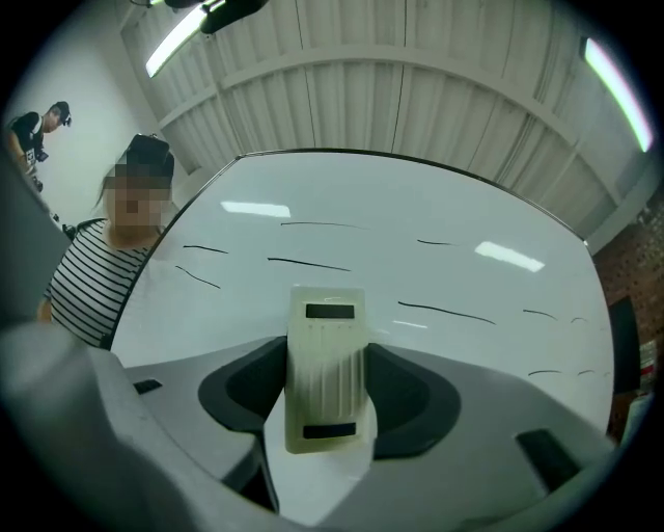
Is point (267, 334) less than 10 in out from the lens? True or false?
True
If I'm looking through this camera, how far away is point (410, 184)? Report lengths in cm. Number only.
22.7
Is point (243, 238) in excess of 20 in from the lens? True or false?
False
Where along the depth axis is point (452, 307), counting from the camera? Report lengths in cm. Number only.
13.0
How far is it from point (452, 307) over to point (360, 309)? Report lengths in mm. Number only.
104
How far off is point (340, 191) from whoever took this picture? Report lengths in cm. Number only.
22.6
